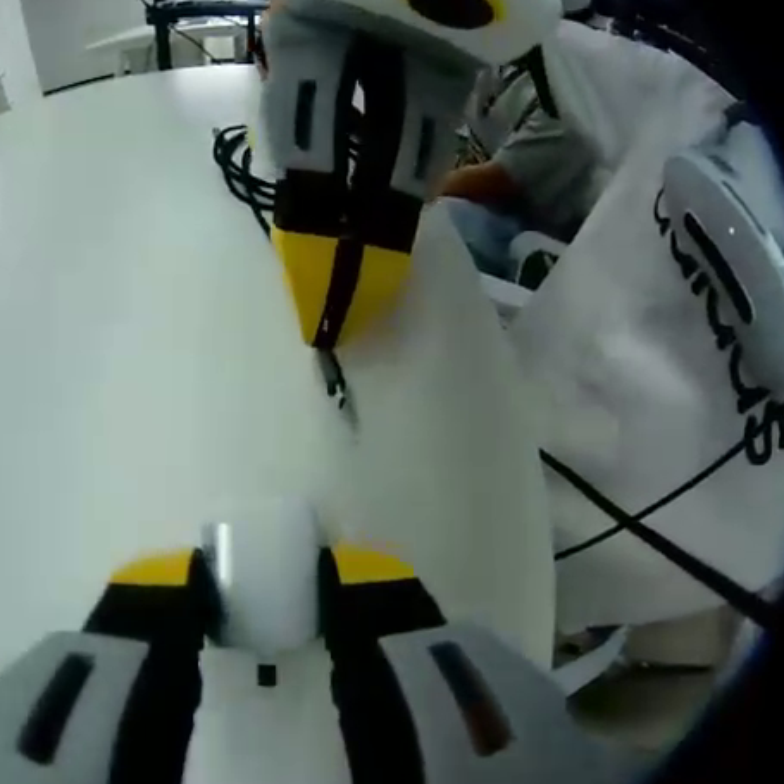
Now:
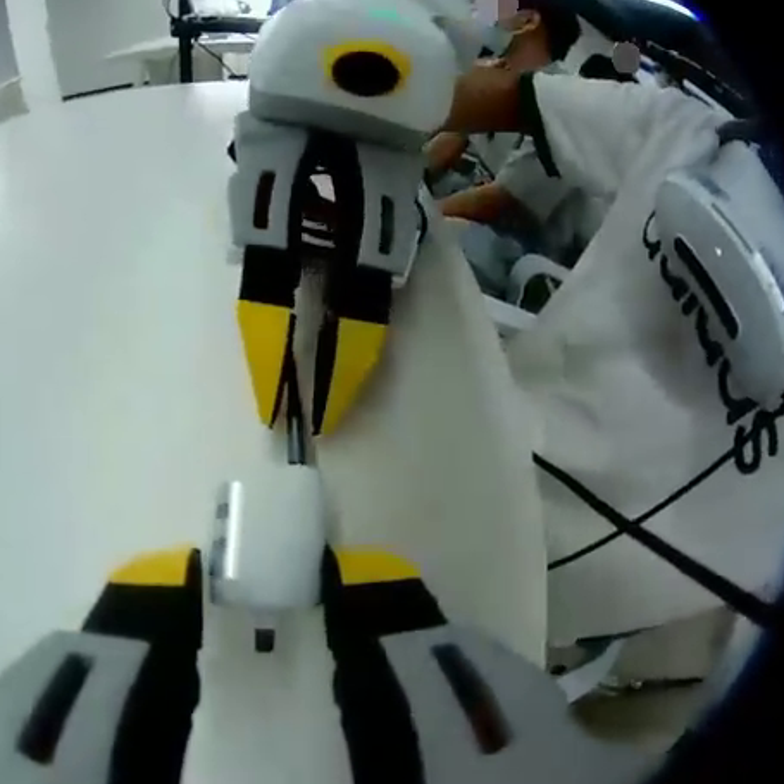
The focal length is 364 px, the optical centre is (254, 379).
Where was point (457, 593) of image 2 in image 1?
[461, 591]
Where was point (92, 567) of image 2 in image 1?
[89, 576]
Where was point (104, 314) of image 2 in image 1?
[90, 313]
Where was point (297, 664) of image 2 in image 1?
[297, 675]
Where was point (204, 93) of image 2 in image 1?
[187, 79]
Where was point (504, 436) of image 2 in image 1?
[508, 426]
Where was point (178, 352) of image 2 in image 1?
[167, 349]
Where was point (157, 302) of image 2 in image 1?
[144, 297]
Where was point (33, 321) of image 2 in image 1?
[20, 324]
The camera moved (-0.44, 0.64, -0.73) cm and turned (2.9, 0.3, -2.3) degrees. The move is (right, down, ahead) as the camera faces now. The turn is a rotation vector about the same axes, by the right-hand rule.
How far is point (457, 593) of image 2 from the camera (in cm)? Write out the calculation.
Same point in image 1: (461, 591)
Lens distortion: too large to triangulate
Depth: about 11.8 cm
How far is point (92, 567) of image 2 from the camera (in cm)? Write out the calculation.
Same point in image 1: (89, 576)
Lens distortion: too large to triangulate
Depth: about 12.5 cm
